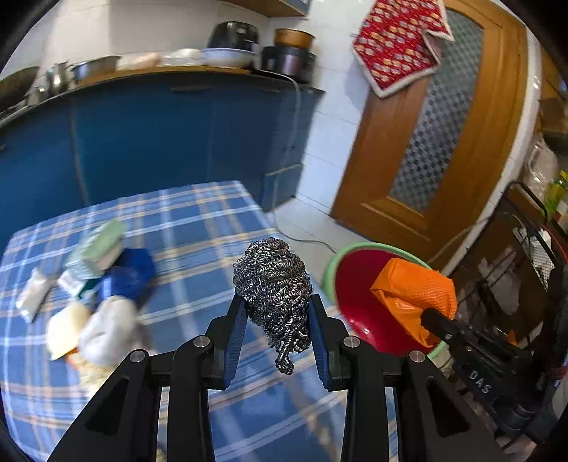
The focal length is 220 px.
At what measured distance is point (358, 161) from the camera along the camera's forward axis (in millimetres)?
1122

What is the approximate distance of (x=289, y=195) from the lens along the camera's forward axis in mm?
1472

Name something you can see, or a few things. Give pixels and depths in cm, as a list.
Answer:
- desk (199,227): 31.6 cm

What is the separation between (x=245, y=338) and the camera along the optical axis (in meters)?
0.20

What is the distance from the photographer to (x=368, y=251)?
396 mm

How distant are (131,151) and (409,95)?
4.003 feet

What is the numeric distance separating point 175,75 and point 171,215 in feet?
1.53

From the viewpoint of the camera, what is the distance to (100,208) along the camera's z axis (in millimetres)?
307

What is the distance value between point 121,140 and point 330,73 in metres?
1.16

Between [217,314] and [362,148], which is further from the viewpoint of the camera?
[362,148]

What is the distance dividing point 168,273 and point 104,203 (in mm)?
242

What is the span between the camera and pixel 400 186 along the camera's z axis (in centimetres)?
107.0

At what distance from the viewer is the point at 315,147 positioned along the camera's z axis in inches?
51.10

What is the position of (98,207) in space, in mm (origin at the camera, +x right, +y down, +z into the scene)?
(-346, -68, 310)

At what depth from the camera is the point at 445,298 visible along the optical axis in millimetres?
154

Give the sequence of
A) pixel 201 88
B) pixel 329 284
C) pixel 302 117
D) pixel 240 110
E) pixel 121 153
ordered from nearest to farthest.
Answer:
pixel 329 284, pixel 121 153, pixel 201 88, pixel 240 110, pixel 302 117

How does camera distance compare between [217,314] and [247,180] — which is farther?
[247,180]

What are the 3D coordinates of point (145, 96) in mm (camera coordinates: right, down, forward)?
(-362, -396, 414)
